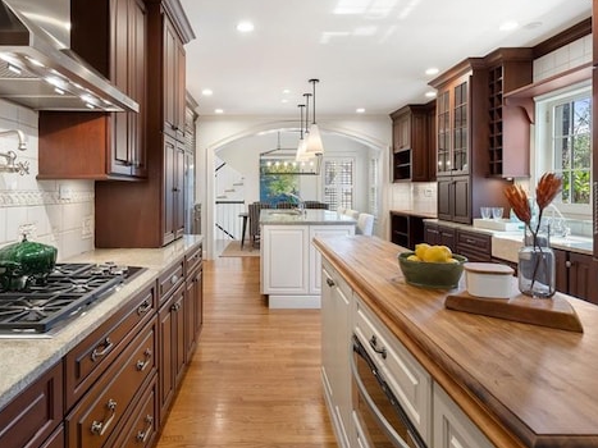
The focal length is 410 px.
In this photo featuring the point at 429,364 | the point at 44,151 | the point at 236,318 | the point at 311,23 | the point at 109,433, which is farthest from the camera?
the point at 236,318

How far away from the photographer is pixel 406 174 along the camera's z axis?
7859 millimetres

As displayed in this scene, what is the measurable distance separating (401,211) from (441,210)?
1.78m

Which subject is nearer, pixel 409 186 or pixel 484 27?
pixel 484 27

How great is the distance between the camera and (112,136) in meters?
2.18

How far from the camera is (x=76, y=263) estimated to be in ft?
7.04

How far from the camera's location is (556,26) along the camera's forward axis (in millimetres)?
3813

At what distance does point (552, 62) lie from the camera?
417cm

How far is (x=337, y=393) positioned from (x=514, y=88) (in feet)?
12.5

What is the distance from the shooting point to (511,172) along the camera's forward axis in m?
4.53

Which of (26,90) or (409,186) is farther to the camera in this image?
(409,186)

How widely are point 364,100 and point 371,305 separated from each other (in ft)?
18.8

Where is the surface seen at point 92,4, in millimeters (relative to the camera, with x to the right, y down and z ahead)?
(-1105, -1176, 2098)

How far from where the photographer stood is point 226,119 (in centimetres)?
748

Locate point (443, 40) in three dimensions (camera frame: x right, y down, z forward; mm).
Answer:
(1372, -1763, 4057)

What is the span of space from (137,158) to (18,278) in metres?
1.24

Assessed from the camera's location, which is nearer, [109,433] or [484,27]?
[109,433]

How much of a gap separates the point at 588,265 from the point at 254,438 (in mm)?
2467

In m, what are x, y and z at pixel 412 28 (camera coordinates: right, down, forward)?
(1.00, -1.73, 3.73)

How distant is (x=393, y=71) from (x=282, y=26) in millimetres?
1965

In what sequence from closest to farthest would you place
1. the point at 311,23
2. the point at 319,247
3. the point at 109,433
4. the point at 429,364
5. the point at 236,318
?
1. the point at 429,364
2. the point at 109,433
3. the point at 319,247
4. the point at 311,23
5. the point at 236,318

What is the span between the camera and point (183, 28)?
3273 millimetres

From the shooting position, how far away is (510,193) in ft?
4.12
